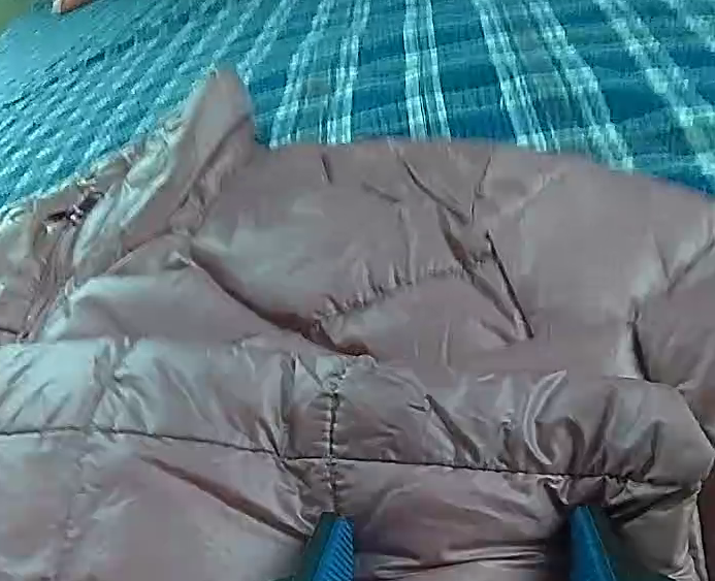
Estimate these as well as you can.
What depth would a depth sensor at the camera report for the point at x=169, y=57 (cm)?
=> 45.4 centimetres
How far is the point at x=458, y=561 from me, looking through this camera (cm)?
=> 10.5 centimetres
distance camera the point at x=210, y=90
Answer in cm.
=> 25.3 centimetres
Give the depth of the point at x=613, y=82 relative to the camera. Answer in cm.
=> 24.0 centimetres
